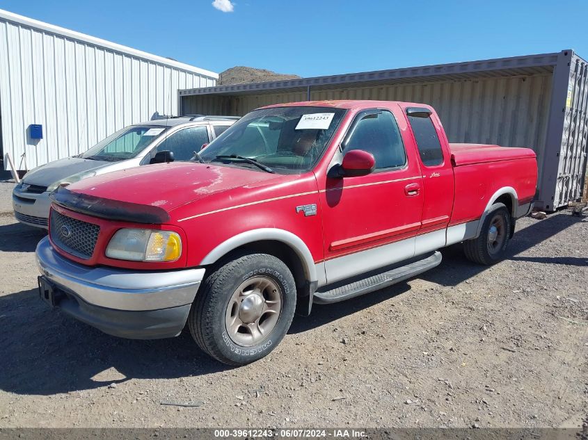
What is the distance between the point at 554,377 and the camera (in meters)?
3.50

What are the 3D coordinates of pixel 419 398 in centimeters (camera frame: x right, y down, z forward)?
(82, 117, 318)

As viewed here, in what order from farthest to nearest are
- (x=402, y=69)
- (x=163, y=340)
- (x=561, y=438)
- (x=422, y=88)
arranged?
(x=422, y=88) > (x=402, y=69) > (x=163, y=340) > (x=561, y=438)

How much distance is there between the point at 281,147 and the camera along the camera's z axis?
4.23m

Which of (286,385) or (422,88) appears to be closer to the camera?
(286,385)

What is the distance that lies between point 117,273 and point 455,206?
142 inches

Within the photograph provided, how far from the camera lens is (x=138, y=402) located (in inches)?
121

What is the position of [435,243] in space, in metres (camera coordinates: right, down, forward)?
(1.47, 0.25, 5.07)

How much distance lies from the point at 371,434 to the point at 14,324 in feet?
10.4

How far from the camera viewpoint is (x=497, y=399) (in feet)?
10.5

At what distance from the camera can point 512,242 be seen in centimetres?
761

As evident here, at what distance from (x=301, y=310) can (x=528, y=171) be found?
4.26 m

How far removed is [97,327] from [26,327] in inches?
56.1

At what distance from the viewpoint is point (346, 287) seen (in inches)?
163

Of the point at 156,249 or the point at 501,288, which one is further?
the point at 501,288

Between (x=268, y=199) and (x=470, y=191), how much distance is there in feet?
9.53

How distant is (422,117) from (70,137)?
12.2 m

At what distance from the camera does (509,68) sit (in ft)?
31.8

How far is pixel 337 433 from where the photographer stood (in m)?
2.80

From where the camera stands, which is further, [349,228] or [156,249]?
[349,228]

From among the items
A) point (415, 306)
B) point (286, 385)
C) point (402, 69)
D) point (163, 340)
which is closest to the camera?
point (286, 385)

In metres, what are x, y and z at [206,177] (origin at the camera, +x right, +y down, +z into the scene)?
(-0.66, -0.32, 3.65)

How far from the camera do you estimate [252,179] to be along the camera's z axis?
3.61m
